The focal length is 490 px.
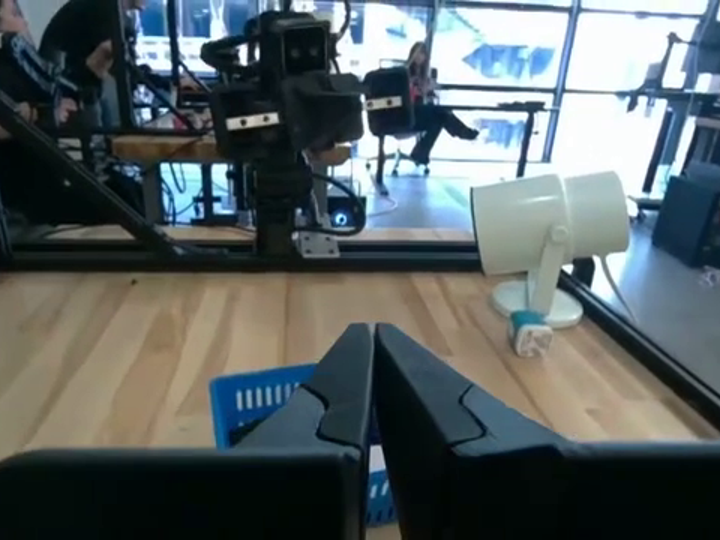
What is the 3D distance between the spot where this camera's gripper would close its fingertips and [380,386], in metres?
0.020

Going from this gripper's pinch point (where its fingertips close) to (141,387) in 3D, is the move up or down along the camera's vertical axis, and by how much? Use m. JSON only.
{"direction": "down", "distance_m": 0.084}

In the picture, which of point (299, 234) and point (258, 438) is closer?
point (258, 438)

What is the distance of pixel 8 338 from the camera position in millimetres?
461

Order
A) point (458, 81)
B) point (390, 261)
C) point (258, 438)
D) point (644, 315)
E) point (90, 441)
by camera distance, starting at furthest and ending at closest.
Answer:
point (458, 81) > point (644, 315) > point (390, 261) > point (90, 441) > point (258, 438)

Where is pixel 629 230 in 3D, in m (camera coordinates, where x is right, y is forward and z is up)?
(0.275, 0.512, 0.041)

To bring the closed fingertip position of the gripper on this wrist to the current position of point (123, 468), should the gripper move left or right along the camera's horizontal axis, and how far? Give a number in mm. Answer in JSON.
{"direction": "left", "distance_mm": 22}

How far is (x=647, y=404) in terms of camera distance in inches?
17.21

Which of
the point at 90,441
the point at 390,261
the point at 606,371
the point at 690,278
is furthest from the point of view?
the point at 690,278

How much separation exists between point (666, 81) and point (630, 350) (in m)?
3.841

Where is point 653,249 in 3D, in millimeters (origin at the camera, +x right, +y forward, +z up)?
(1968, 3365, 137)

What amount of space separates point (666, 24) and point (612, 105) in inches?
26.99

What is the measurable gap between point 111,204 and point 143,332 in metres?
0.198

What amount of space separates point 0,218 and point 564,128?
4264 mm

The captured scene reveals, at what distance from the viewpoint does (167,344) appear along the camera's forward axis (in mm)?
473

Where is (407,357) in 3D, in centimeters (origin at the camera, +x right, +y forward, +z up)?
(0.8, 8.6, -1.5)

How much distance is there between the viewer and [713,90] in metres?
3.394

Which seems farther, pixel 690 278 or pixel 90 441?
pixel 690 278

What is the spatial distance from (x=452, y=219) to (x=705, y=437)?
276.9cm

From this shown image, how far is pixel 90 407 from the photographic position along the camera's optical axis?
381 millimetres

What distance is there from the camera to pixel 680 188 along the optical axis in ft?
10.368

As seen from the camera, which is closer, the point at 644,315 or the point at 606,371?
the point at 606,371

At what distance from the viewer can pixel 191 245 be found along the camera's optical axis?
2.214 ft

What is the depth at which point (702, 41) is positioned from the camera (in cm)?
336.2

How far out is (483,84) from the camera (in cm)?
405.7

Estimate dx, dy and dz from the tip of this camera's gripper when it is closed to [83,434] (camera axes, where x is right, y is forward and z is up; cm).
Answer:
(-21.3, 24.5, -10.6)

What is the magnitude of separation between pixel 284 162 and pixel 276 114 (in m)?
0.162
